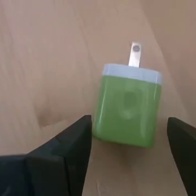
Q: Shift needed to aim at the green plug at (128, 106), excluding any forward motion? Round it.
A: 1cm left and 2cm up.
